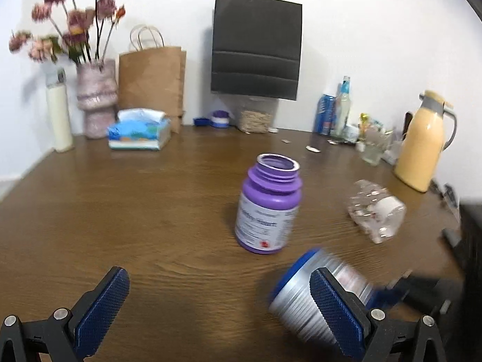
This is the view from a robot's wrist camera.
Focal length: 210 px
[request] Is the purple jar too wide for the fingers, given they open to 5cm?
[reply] Yes.
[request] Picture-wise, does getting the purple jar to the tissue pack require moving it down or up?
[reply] Up.
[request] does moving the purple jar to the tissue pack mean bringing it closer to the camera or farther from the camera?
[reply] Farther.
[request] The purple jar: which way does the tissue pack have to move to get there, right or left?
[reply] Right.
